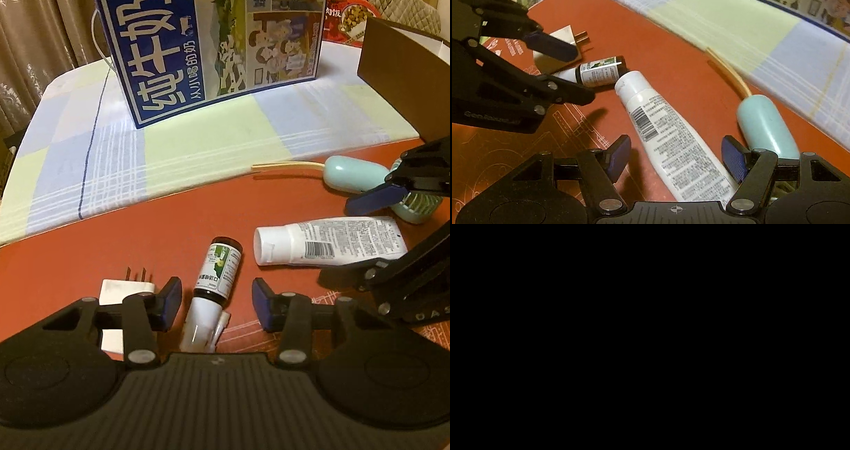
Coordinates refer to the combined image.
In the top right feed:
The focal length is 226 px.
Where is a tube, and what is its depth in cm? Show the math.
Position in the image: (652, 115)
Endpoints: (649, 159), (691, 126)
Size in the image = sqrt((691 - 649)^2 + (159 - 126)^2) = 53 px
True size: about 4.0 cm
Depth = focal length * true size / size in the image = 226 * 4.0 / 53 = 17.1 cm
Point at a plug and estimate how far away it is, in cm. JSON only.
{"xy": [568, 34], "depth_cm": 22.1}
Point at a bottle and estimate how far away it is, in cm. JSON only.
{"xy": [599, 71], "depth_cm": 19.3}
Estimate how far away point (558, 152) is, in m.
0.170
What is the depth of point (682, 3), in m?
0.279
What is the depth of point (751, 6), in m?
0.272
